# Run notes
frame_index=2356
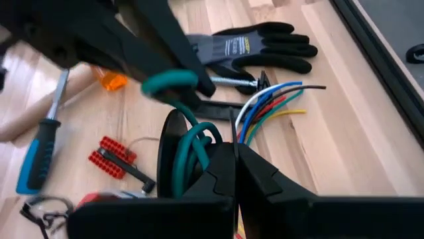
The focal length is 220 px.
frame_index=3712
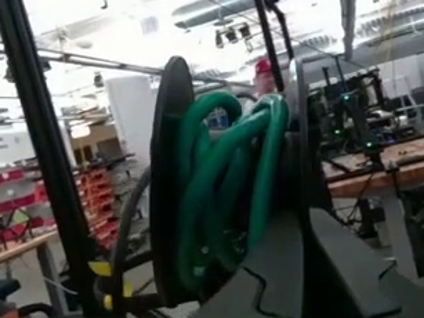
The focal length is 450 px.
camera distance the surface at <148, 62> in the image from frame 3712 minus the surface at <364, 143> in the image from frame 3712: 355.4 cm
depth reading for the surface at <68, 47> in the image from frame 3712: 552.8 cm
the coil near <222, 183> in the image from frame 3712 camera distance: 11.1 cm
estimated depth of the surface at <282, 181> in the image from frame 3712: 10.7 cm
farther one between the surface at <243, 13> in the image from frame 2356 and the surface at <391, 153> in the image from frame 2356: the surface at <243, 13> in the image from frame 2356
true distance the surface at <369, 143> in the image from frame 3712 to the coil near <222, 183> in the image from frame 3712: 222.0 cm
